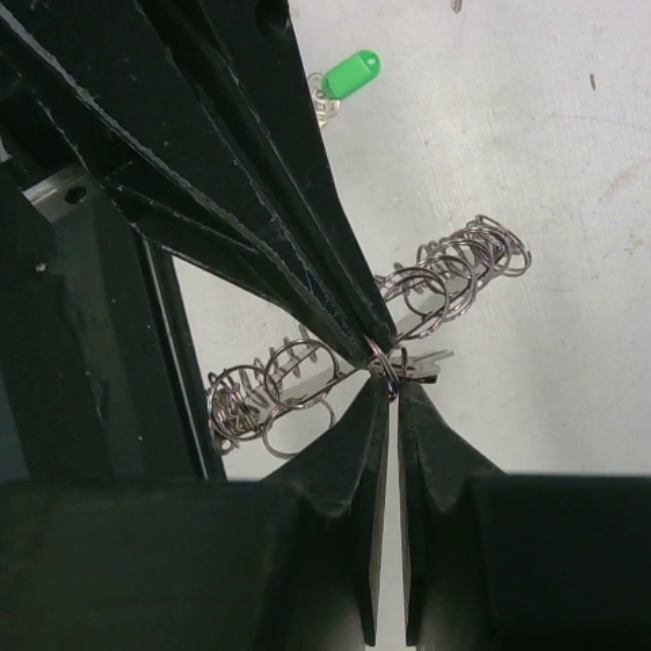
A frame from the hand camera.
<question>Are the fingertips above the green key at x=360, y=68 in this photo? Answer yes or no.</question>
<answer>No.</answer>
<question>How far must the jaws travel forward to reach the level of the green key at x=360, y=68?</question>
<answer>That'd be 323 millimeters.</answer>
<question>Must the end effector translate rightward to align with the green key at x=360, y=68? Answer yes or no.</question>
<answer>No.</answer>
